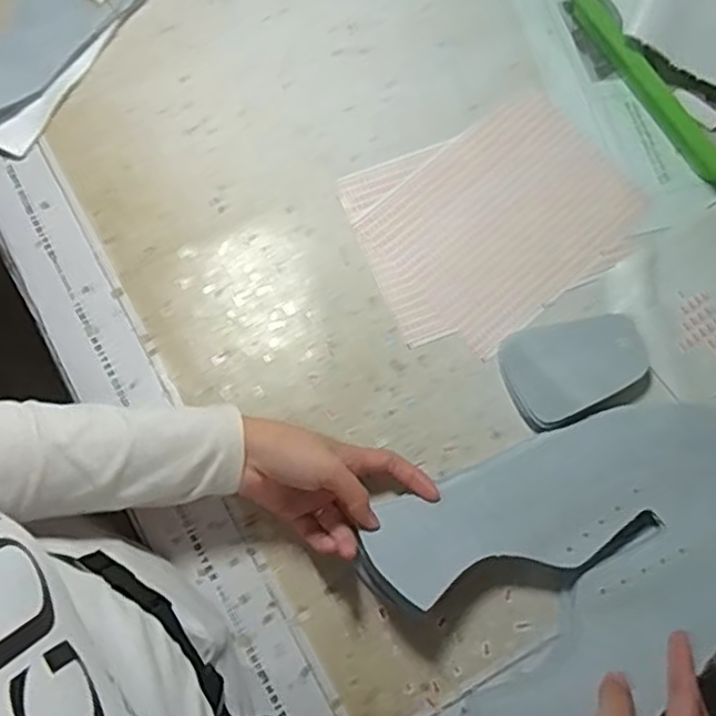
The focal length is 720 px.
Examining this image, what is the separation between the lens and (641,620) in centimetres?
48.6

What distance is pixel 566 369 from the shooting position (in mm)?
541

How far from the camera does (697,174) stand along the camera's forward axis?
0.614 meters

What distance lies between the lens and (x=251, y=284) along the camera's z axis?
56.3cm

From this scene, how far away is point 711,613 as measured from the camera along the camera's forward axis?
49.0 centimetres

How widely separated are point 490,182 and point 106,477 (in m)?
0.383

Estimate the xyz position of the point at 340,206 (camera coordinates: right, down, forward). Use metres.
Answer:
(-0.015, -0.124, 0.585)

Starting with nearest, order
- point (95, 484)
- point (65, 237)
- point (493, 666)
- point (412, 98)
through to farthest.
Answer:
point (95, 484)
point (493, 666)
point (65, 237)
point (412, 98)

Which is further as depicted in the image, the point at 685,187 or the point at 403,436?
the point at 685,187

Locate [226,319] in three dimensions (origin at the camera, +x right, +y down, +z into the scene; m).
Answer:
(-0.103, -0.030, 0.555)

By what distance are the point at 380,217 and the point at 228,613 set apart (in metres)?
0.324

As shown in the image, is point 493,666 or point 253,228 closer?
point 493,666

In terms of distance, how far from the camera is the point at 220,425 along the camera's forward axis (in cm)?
45.1

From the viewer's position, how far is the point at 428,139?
0.608 m

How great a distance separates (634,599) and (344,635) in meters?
0.195

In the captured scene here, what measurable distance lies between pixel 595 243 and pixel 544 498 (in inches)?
8.63

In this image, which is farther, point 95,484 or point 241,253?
point 241,253

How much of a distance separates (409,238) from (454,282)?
51 millimetres

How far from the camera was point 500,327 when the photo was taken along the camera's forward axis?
572mm

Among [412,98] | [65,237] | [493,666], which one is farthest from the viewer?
[412,98]

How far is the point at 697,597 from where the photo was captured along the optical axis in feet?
1.620

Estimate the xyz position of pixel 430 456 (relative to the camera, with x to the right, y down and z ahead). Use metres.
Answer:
(0.052, 0.072, 0.537)

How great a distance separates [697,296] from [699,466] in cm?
14.6
